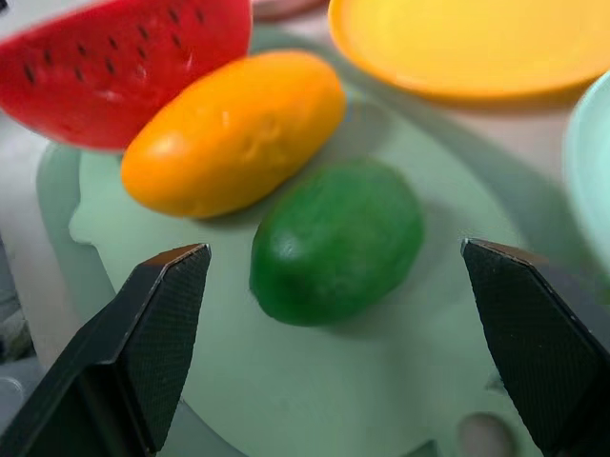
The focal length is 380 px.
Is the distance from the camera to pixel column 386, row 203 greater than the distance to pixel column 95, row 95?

No

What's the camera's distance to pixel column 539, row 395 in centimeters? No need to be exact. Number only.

7

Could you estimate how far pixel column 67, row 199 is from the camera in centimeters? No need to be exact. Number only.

24

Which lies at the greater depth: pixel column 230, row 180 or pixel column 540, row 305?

pixel column 230, row 180

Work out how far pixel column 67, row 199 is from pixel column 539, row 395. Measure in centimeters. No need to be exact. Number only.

26

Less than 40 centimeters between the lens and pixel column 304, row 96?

Yes

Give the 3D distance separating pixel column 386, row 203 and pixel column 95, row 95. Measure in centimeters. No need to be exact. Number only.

16

